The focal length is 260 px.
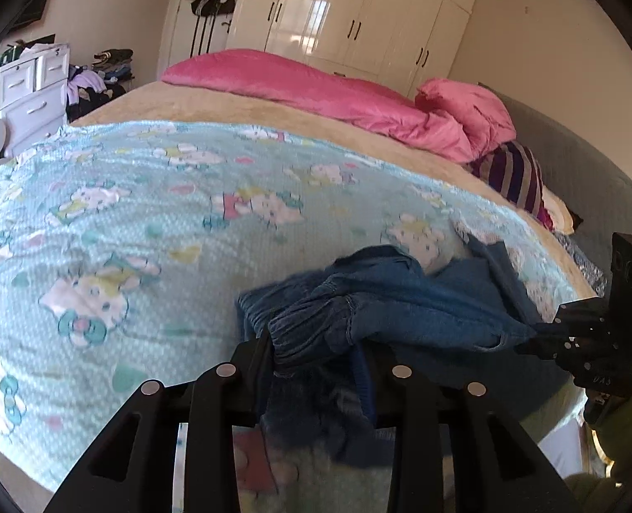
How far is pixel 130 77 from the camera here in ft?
4.103

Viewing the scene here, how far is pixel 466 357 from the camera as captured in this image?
0.603 ft

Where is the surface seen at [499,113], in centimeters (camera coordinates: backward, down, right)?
(-87.0, -70.9, 90.9)

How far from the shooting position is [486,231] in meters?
0.480

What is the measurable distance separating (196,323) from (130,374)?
2.68 inches

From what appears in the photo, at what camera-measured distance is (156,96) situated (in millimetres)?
636

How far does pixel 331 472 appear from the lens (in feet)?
0.406

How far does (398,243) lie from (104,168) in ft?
1.533

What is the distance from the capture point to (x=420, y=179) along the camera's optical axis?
0.567 meters

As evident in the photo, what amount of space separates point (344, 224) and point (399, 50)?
2.798 meters

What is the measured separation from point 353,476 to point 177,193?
0.348m

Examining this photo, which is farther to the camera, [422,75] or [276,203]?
[422,75]

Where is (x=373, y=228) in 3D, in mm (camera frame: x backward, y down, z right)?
(-348, -39, 79)

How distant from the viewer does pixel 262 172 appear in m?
0.379

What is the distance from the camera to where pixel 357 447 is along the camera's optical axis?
0.139m

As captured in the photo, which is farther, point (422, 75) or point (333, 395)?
point (422, 75)

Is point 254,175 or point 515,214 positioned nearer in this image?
point 254,175

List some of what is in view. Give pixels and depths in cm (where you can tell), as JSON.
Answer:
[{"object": "pants", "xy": [461, 318]}, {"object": "bed", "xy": [316, 110], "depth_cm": 81.4}, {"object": "pink duvet", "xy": [337, 94], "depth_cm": 81.2}, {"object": "light blue cartoon-cat blanket", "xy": [149, 218], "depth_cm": 24.4}]
